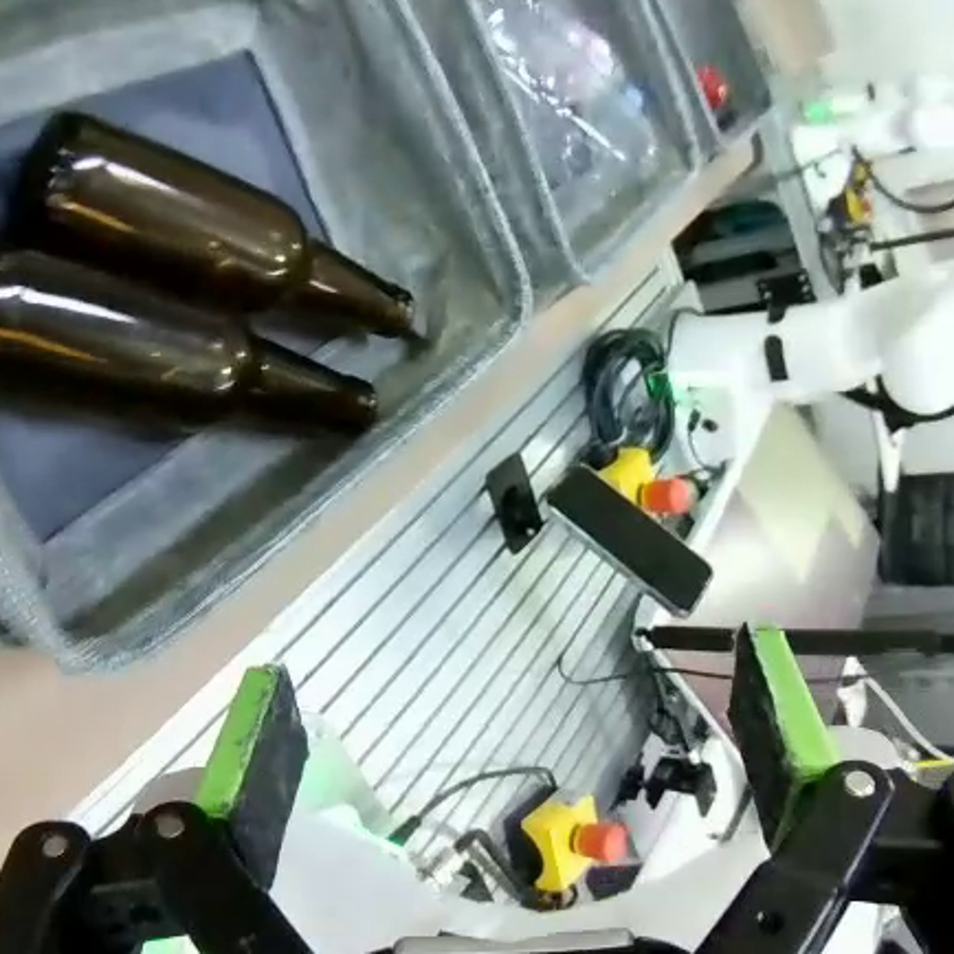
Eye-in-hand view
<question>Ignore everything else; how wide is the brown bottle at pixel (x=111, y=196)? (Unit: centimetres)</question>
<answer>5.0 cm</answer>
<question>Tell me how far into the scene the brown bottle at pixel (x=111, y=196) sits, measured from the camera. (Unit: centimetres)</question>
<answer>27.0 cm</answer>
